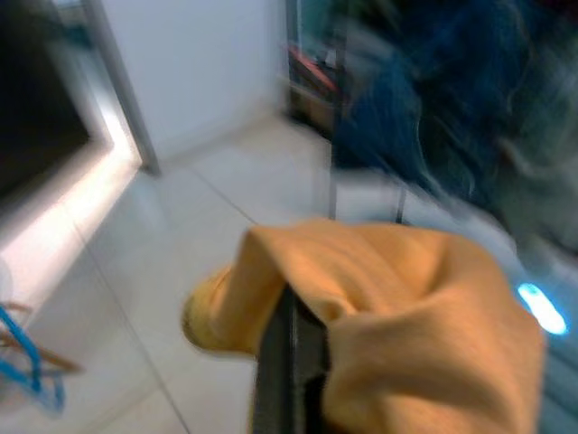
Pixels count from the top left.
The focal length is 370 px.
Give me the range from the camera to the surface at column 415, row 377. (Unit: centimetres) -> 6.1 cm
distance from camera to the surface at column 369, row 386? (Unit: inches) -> 2.4 in
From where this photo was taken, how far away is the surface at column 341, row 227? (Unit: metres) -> 0.102 m
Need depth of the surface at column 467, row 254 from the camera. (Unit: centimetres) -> 9.7 cm
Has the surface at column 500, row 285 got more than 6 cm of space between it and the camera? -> Yep
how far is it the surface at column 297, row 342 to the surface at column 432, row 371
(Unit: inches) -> 0.9 in
